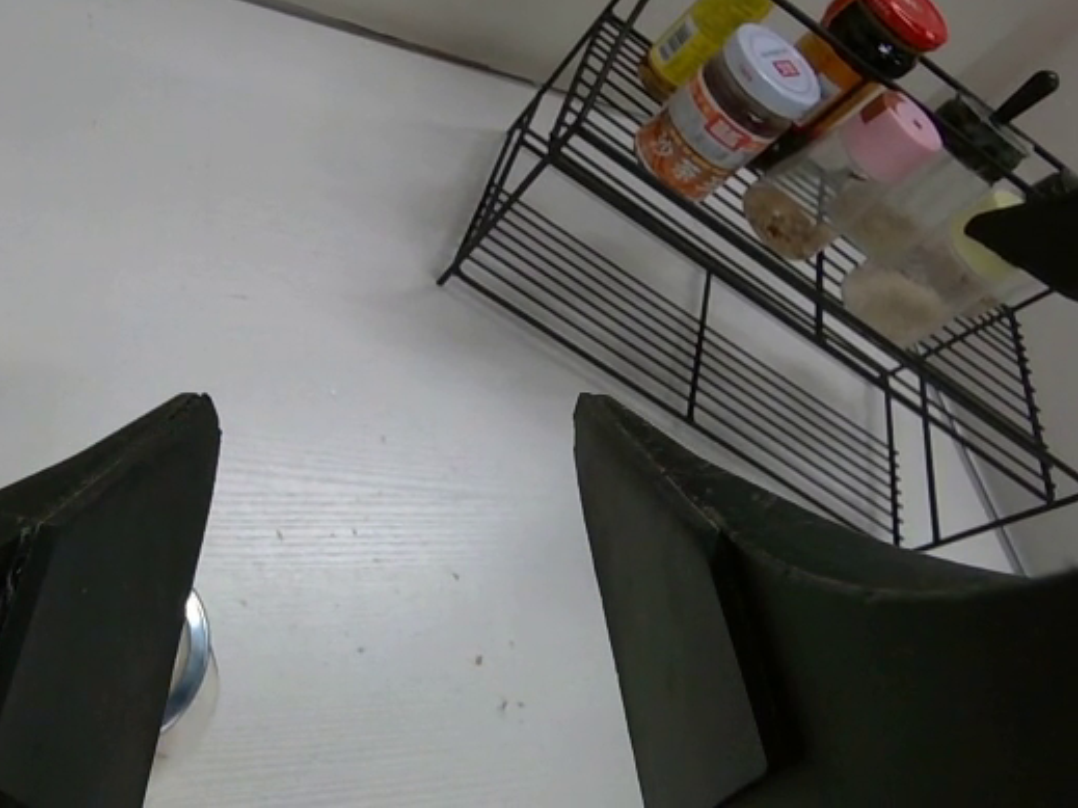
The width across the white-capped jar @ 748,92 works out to 6 centimetres.
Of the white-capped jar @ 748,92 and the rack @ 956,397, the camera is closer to the white-capped jar.
